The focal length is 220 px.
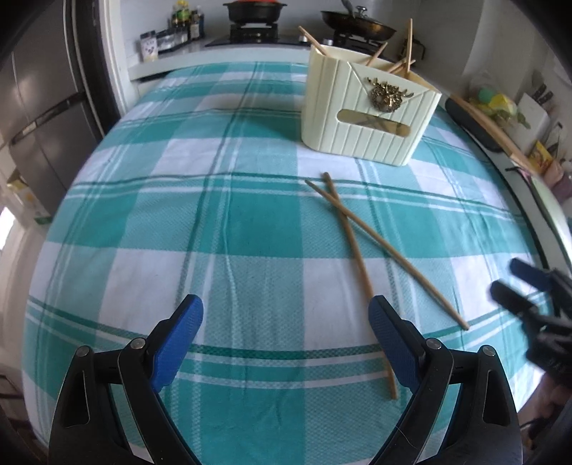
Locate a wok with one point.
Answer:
(357,23)

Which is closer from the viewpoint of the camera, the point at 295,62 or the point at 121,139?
the point at 121,139

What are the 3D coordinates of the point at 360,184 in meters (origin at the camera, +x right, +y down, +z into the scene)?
(0.087, -0.060, 0.238)

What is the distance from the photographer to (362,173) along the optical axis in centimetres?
25.0

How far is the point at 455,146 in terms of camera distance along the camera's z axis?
357mm

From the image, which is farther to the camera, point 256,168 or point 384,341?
point 256,168

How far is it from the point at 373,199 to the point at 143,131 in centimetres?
35.6

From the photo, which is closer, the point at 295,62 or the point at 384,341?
the point at 384,341

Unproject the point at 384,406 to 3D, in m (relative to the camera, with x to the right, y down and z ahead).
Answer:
(0.076, 0.128, 0.117)

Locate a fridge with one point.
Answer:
[32, 107]

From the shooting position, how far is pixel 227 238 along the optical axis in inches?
7.33

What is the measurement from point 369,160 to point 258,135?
15.3 cm

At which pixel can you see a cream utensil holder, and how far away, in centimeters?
(368, 111), 20.6 centimeters

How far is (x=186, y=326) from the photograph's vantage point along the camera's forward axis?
90mm

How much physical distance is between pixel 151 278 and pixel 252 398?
12.3 centimetres

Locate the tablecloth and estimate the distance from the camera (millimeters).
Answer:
(178, 214), 195 millimeters

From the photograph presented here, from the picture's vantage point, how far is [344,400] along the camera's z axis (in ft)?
0.399

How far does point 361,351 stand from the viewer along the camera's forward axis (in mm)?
143

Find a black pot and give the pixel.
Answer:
(256, 11)

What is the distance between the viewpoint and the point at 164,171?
0.742 feet

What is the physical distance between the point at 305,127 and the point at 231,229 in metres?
0.162

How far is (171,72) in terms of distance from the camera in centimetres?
46.9
